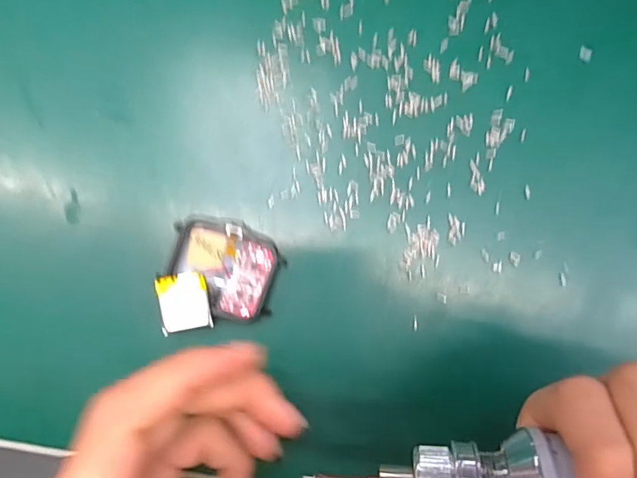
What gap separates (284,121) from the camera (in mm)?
213

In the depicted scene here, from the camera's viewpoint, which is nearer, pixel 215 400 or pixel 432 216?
pixel 215 400

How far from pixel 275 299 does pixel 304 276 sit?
16 millimetres

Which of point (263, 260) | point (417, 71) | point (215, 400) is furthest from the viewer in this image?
point (417, 71)

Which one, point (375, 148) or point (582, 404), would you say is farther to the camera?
point (375, 148)

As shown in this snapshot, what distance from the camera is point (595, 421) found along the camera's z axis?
0.408 ft

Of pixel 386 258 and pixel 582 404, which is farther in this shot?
pixel 386 258

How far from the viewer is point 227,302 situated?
201 mm

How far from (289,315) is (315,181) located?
0.061 meters

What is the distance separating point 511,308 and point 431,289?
0.038 meters

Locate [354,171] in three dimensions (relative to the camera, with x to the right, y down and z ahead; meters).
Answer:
(0.016, -0.030, 0.215)

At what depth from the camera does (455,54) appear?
223 mm

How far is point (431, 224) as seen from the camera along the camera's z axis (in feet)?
0.709

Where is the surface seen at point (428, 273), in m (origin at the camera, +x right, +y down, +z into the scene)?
(0.050, 0.016, 0.215)

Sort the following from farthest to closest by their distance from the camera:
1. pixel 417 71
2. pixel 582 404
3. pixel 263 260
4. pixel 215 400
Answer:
pixel 417 71 > pixel 263 260 > pixel 215 400 > pixel 582 404

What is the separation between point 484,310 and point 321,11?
157mm

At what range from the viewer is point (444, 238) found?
216 millimetres

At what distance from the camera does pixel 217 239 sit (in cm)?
20.5

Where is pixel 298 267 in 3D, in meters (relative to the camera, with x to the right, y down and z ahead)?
(-0.009, 0.013, 0.212)

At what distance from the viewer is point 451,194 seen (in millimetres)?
219

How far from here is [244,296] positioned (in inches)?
7.83

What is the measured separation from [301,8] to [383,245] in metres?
0.116

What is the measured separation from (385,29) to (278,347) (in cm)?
15.4
